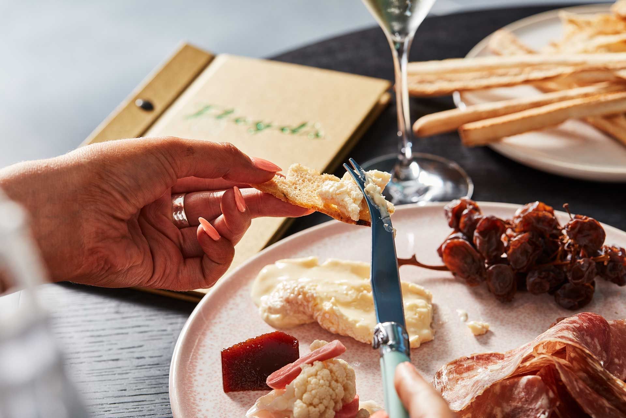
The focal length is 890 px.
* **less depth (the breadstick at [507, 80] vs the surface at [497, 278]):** surface at [497, 278]
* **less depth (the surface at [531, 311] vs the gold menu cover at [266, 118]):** surface at [531, 311]
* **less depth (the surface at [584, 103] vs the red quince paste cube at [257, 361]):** red quince paste cube at [257, 361]
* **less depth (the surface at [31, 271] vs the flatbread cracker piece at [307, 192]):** surface at [31, 271]
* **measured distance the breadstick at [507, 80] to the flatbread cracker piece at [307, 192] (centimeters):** 22.5
